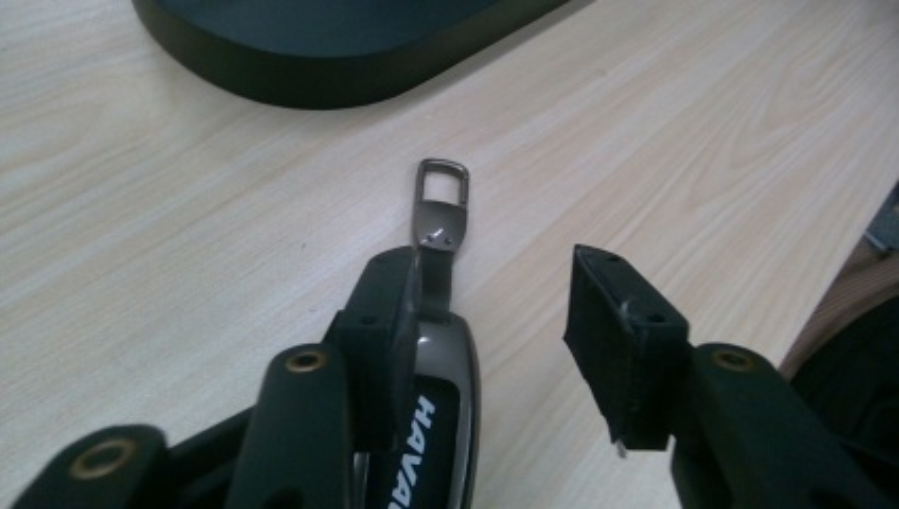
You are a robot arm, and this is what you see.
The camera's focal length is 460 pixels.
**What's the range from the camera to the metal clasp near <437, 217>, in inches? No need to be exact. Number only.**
7

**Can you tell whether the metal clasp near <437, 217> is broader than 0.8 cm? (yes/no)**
yes

